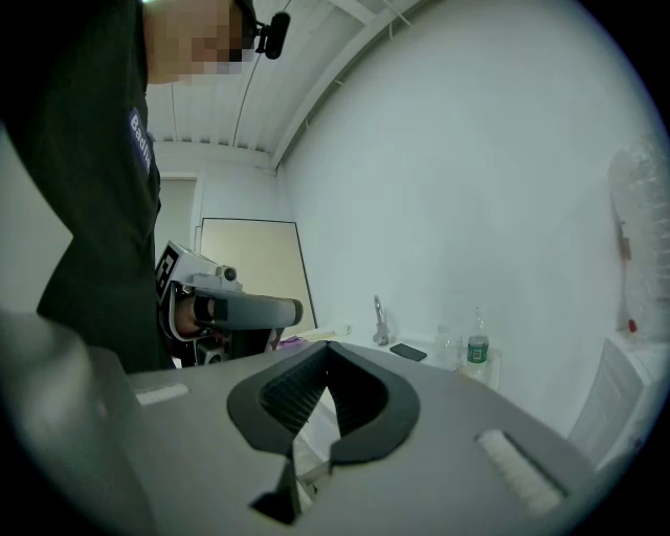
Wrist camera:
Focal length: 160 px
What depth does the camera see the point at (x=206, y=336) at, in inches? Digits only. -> 5.5
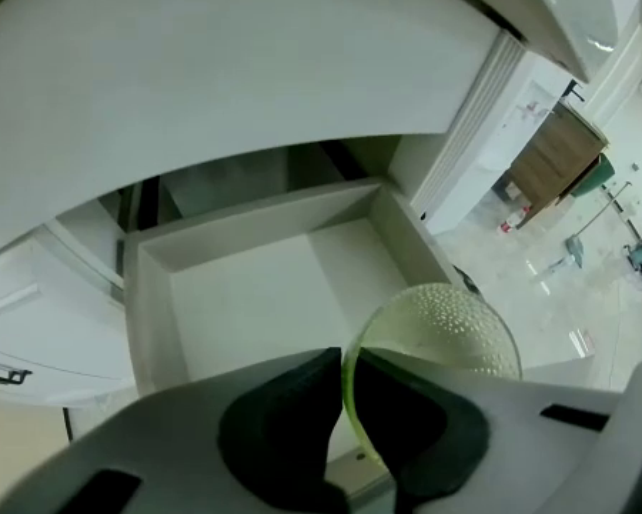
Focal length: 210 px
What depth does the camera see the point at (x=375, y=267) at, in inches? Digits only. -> 9.1
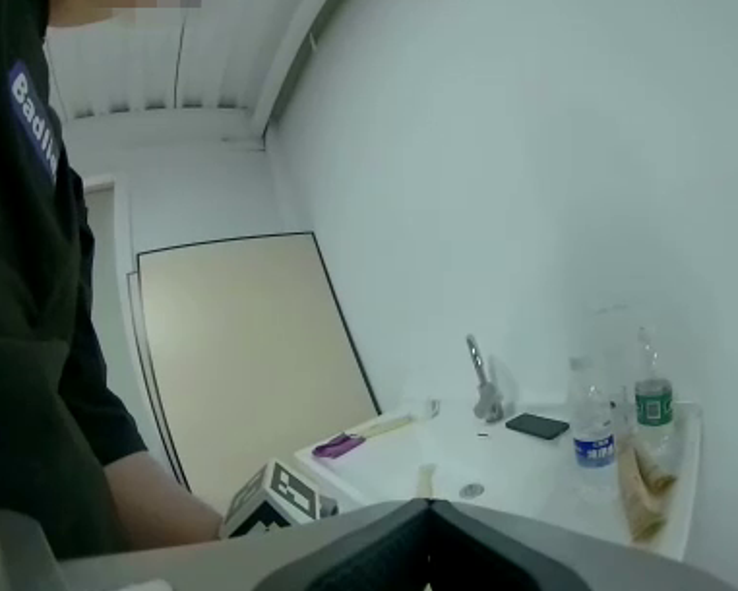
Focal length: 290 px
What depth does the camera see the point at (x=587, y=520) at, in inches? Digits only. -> 9.9
